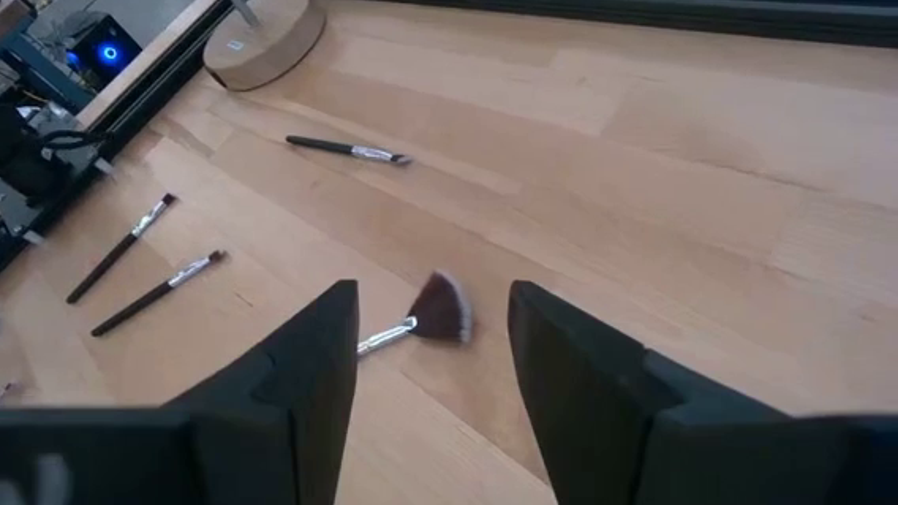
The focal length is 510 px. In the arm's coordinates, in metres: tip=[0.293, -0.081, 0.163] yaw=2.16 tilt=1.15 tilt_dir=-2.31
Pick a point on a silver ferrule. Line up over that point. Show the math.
Silver ferrule: pixel (380, 341)
Going straight down, the gripper lands at: (592, 491)
Offset right in the image ~ -0.098 m
Offset up in the image ~ 0.089 m
Image right, in the arm's axes = (cos(yaw), sin(yaw)) = (cos(2.16), sin(2.16)) = (-0.556, 0.831)
Image up, in the arm's axes = (-sin(yaw), cos(yaw)) = (-0.831, -0.556)
Move = offset right * image right + offset up * image up = -0.098 * (-0.556, 0.831) + 0.089 * (-0.831, -0.556) = (-0.019, -0.131) m
Goal = tip + move = (0.293, -0.081) + (-0.019, -0.131) = (0.274, -0.212) m
Distance to move = sqrt((-0.019)**2 + (-0.131)**2) = 0.132 m
Lined up before the move (within 0.02 m)? 0.132 >= 0.02, so no
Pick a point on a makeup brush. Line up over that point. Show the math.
Makeup brush: pixel (440, 317)
Going straight down, the gripper lands at: (592, 491)
Offset right in the image ~ -0.059 m
Offset up in the image ~ 0.094 m
Image right, in the arm's axes = (cos(yaw), sin(yaw)) = (cos(2.16), sin(2.16)) = (-0.556, 0.831)
Image up, in the arm's axes = (-sin(yaw), cos(yaw)) = (-0.831, -0.556)
Move = offset right * image right + offset up * image up = -0.059 * (-0.556, 0.831) + 0.094 * (-0.831, -0.556) = (-0.045, -0.101) m
Goal = tip + move = (0.293, -0.081) + (-0.045, -0.101) = (0.248, -0.182) m
Distance to move = sqrt((-0.045)**2 + (-0.101)**2) = 0.111 m
Lined up before the move (within 0.02 m)? 0.111 >= 0.02, so no
